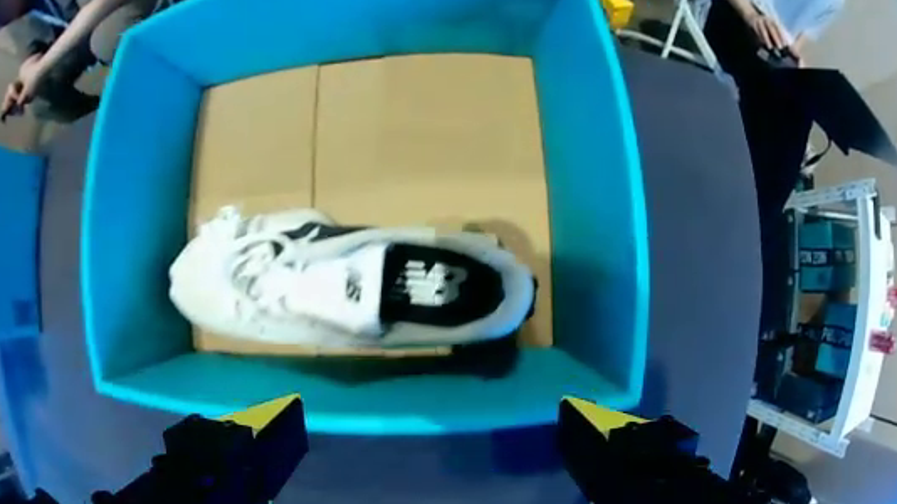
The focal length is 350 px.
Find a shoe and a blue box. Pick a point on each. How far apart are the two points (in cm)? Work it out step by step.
Shoe: at (291, 279), depth ≈ 21.1 cm
Blue box: at (343, 7), depth ≈ 21.6 cm
Offset in the image plane ≈ 21.5 cm
Depth offset = 21.6 − 21.1 = 0.5 cm
Distance = √(offset in the image plane² + depth offset²) = √(21.5² + 0.5²) = 21.5 cm
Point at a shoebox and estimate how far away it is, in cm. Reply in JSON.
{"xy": [429, 49], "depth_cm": 28.9}
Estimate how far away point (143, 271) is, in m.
0.23
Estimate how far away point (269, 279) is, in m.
0.21
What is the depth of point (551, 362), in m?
0.25
